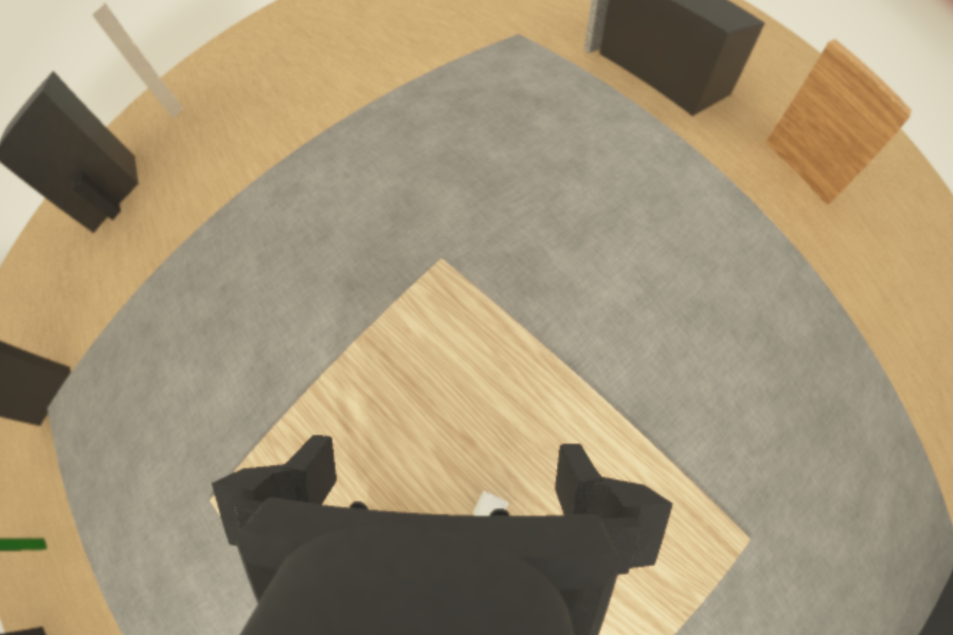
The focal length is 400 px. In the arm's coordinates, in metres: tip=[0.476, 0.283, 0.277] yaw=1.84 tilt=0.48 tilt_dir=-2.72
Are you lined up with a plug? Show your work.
Plug: at (488, 504)
Going straight down, the gripper lands at: (480, 465)
Offset right in the image ≈ 0.010 m
Offset up in the image ≈ -0.036 m
Image right, in the arm's axes = (cos(yaw), sin(yaw)) = (cos(1.84), sin(1.84)) = (-0.266, 0.964)
Image up, in the arm's axes = (-sin(yaw), cos(yaw)) = (-0.964, -0.266)
Move = offset right · image right + offset up · image up = 0.010 · (-0.266, 0.964) + (-0.036) · (-0.964, -0.266) = (0.032, 0.019) m
Goal = tip + move = (0.476, 0.283) + (0.032, 0.019) = (0.508, 0.302) m
Distance to move = √(0.032² + 0.019²) = 0.037 m
Lined up (within 0.02 m)? 0.037 ≥ 0.02, so no
